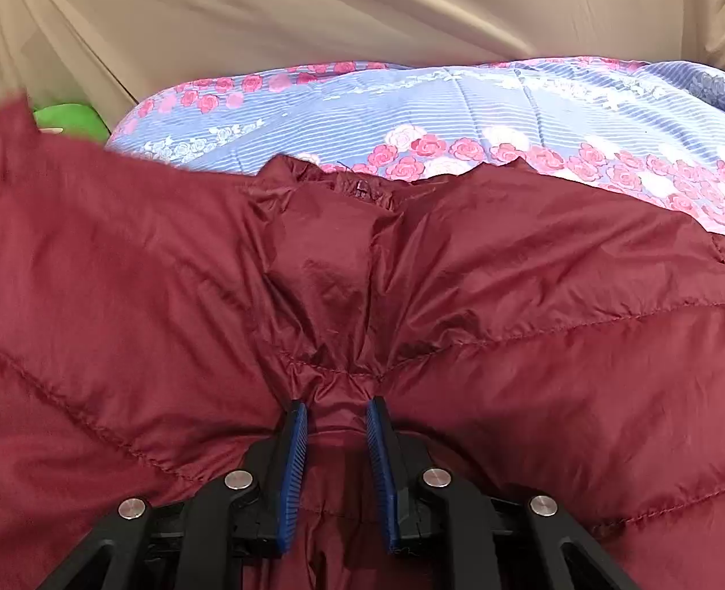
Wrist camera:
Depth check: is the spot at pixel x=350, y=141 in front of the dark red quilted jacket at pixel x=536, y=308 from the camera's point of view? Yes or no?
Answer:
no
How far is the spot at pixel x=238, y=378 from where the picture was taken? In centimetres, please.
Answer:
Estimated at 11.6 cm.
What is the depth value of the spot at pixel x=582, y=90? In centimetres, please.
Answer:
31.6 cm from the camera.
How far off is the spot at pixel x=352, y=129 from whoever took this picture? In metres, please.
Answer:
Maybe 0.327 m.
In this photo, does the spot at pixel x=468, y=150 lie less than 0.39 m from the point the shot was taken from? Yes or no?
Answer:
yes
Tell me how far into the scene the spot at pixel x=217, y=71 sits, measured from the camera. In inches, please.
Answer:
About 17.8 in.
